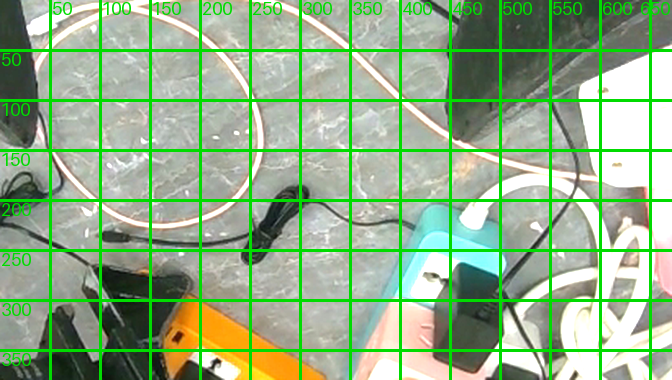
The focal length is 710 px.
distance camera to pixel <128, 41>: 40.4 centimeters
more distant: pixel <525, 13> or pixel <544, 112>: pixel <544, 112>
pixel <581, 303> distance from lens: 42.9 centimeters
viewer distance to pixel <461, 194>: 42.8 centimeters
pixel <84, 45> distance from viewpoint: 40.7 centimeters
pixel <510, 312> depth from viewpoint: 43.3 centimeters
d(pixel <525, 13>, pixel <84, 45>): 34.8 centimeters
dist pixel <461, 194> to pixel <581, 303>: 9.3 centimeters
